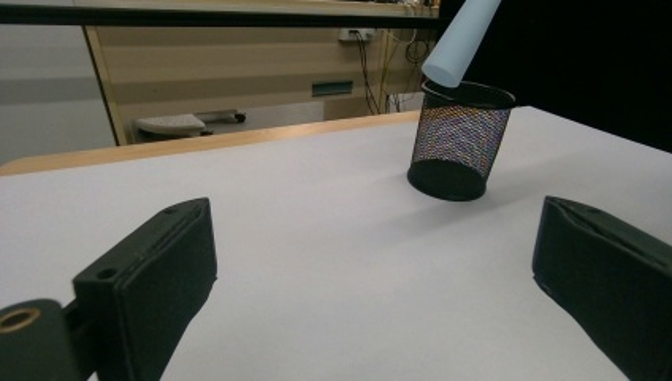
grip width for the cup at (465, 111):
0.08m.
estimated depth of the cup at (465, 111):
0.30m.
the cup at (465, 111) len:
0.12m.
